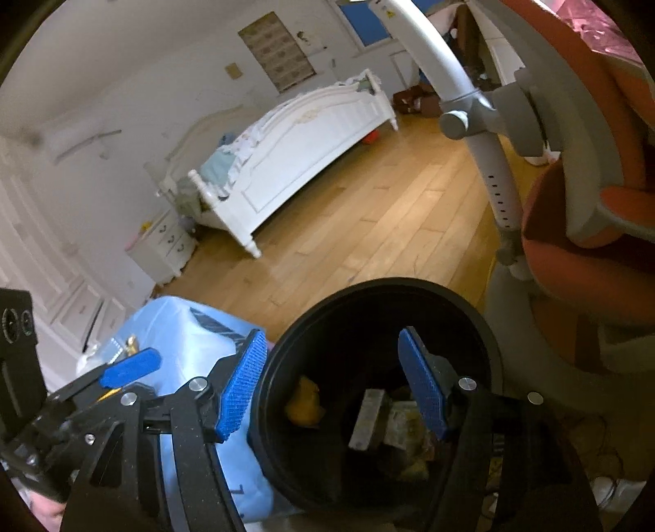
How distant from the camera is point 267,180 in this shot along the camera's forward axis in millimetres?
1547

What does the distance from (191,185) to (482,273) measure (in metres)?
2.407

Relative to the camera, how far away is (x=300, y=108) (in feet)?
5.044

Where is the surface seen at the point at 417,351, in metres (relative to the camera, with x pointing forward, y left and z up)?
(0.098, -0.037, -0.033)

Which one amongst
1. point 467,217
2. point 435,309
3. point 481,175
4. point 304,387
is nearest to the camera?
point 435,309

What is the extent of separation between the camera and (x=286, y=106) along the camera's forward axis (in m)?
1.459

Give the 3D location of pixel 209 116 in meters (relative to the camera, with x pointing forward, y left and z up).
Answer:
(2.773, 1.668, 2.193)

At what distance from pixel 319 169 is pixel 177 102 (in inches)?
103.74

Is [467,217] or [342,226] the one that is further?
[342,226]

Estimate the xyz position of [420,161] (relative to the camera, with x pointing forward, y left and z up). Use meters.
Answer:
(1.484, -0.606, 0.735)

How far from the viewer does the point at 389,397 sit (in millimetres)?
437

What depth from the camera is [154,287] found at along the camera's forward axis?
7.759ft

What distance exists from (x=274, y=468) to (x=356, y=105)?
238.2 cm

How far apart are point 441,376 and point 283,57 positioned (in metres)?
4.311

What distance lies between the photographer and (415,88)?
2.270m

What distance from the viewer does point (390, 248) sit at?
3.466 ft

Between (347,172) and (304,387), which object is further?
(347,172)

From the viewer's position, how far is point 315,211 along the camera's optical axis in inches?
65.16

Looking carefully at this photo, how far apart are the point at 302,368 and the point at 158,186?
3.417 meters

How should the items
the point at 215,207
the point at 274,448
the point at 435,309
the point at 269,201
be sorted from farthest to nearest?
the point at 269,201
the point at 215,207
the point at 435,309
the point at 274,448

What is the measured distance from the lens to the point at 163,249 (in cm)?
221.1

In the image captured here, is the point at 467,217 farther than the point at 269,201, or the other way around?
the point at 269,201

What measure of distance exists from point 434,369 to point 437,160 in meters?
1.638
